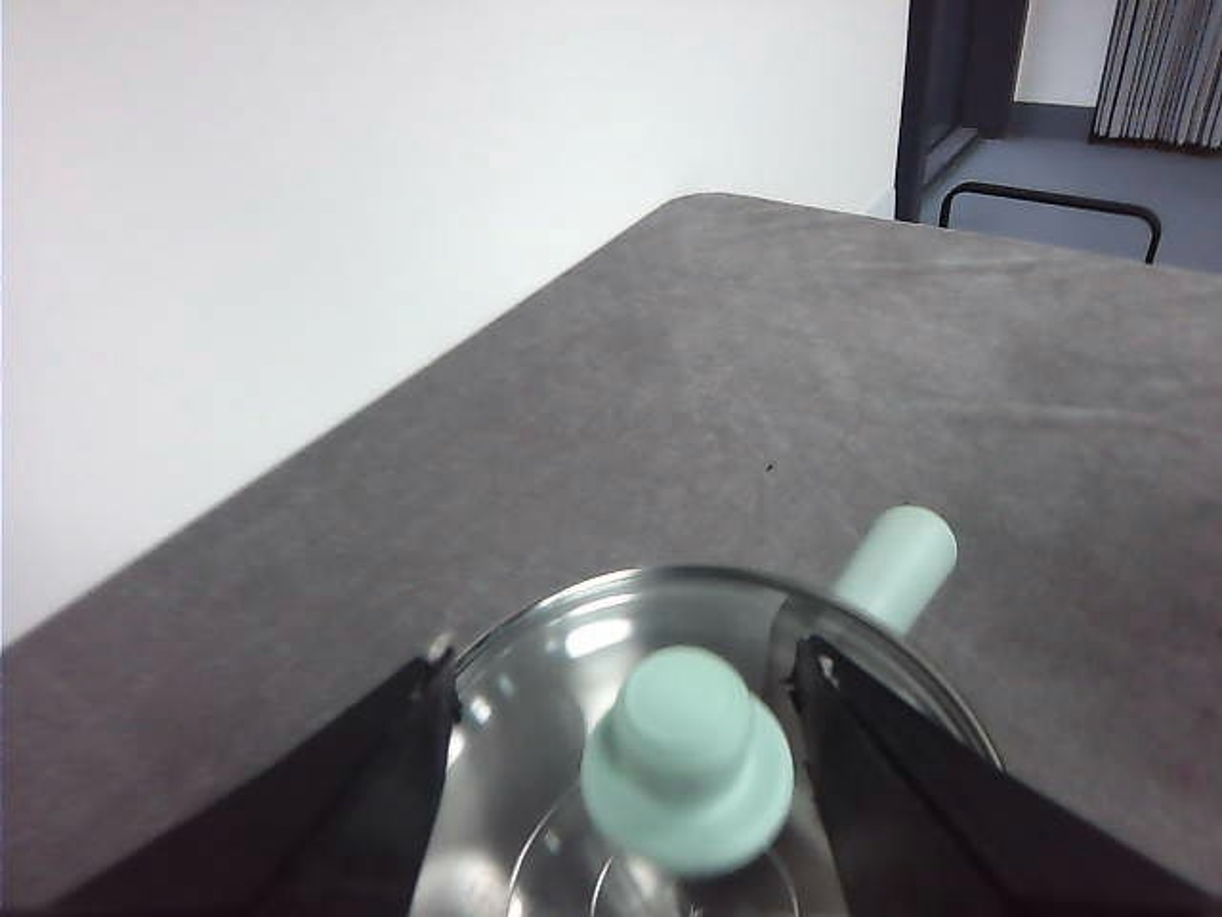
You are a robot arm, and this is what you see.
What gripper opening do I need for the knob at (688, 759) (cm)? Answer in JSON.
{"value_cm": 4.6}
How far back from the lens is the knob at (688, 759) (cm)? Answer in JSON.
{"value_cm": 18.8}
